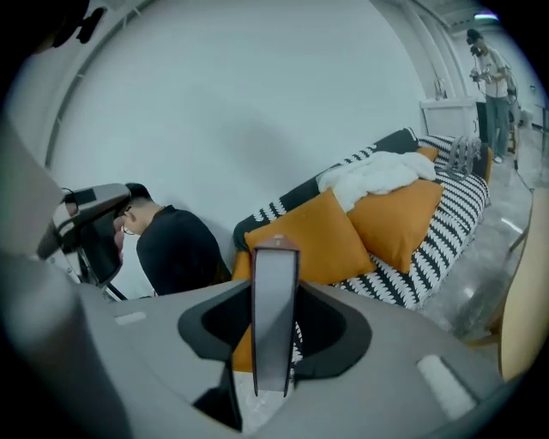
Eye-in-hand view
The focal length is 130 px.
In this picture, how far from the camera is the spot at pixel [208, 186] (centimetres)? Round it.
64 centimetres.
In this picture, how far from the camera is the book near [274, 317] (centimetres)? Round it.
9 centimetres.
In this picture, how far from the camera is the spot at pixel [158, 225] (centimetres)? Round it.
34 centimetres.
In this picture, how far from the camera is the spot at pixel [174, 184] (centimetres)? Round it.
60 centimetres.
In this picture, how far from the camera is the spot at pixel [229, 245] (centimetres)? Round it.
78 centimetres.
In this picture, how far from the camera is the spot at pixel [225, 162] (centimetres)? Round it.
60 centimetres.
